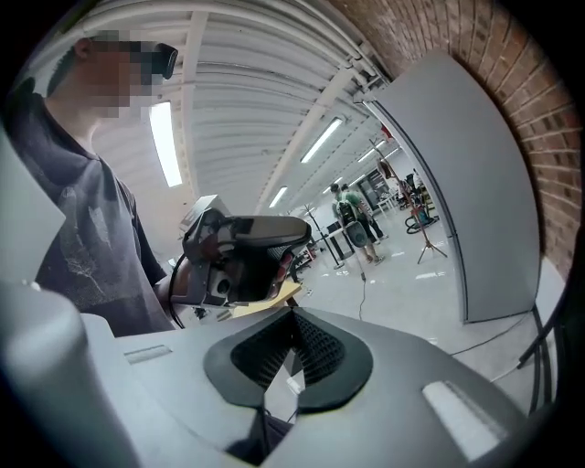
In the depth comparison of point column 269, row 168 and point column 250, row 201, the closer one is point column 269, row 168.
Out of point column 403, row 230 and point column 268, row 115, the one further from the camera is point column 403, row 230.
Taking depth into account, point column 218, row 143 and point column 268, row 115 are 0.81 m apart.
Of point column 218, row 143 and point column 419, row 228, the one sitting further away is point column 419, row 228.
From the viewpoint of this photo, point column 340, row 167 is 3.65 m away.
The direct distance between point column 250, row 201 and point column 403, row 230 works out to 3.80 m.
